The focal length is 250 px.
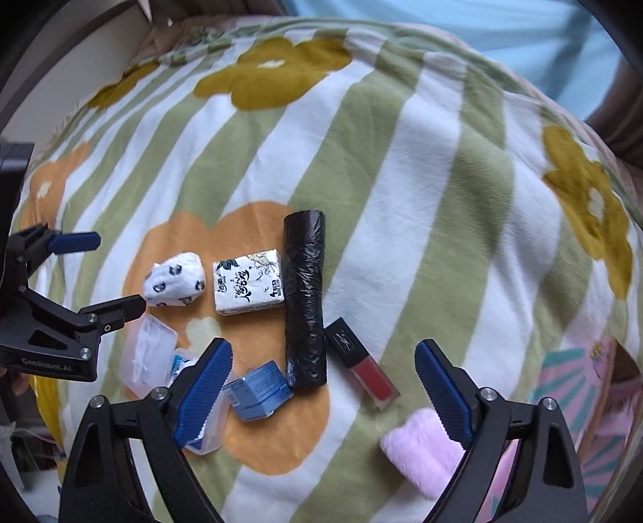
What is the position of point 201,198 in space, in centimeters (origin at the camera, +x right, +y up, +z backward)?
(-13.4, 8.5, -24.2)

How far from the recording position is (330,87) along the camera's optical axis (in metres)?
0.25

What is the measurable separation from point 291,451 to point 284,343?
0.331 feet

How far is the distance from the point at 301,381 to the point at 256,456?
0.09 m

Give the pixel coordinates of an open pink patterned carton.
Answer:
[583,382]

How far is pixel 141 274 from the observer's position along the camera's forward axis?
0.22 meters

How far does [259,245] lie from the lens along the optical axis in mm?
231

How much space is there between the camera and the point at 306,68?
282 millimetres

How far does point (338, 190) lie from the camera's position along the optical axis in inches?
9.12

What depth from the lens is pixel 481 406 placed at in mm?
63

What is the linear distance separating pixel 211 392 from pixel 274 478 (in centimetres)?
15.6

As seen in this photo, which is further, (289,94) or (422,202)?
(289,94)

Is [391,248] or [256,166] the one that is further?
[256,166]

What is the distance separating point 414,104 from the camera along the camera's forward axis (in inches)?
8.81

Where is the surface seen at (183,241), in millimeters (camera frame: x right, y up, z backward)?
(-149, 35, -232)

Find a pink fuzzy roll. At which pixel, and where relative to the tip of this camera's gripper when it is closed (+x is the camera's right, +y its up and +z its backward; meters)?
(422, 447), offset (0.074, -0.092, -0.010)

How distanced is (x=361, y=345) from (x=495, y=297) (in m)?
0.14

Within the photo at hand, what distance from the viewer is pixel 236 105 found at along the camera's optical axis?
0.27 meters

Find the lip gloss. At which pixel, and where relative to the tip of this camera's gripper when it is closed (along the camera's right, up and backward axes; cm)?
(364, 364), offset (3.3, -3.5, -5.5)
